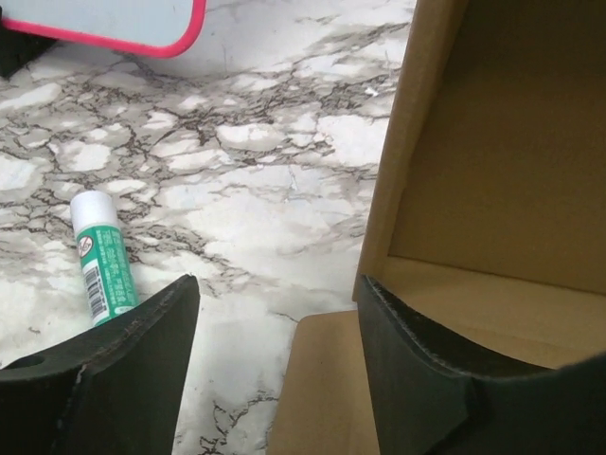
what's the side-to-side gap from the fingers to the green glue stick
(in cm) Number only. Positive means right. -7.3
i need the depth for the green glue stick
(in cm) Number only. 17.2
